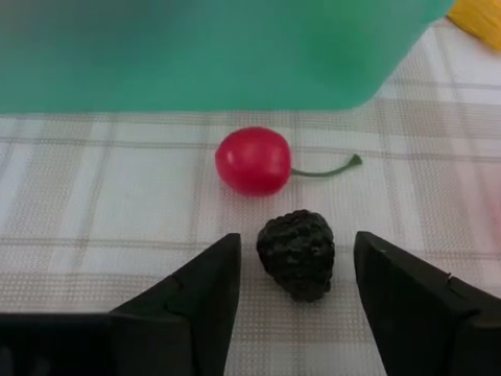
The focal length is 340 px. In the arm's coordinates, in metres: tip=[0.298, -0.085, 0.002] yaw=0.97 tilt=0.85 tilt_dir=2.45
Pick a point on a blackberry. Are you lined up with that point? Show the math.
Blackberry: pixel (295, 254)
Where the gripper would land if lowered straight down: (291, 250)
Offset right in the picture ≈ 0.000 m
Offset up in the picture ≈ -0.005 m
Picture right, in the arm's axes = (cos(yaw), sin(yaw)) = (cos(0.97), sin(0.97)) = (0.565, 0.825)
Picture up, in the arm's axes = (-sin(yaw), cos(yaw)) = (-0.825, 0.565)
Move = offset right × picture right + offset up × picture up = 0.000 × (0.565, 0.825) + (-0.005) × (-0.825, 0.565) = (0.004, -0.003) m
Target = tip + move = (0.298, -0.085) + (0.004, -0.003) = (0.302, -0.088) m
Length of the move = √(0.004² + (-0.003)²) = 0.005 m
Lined up (within 0.02 m)? 0.005 < 0.02, so yes
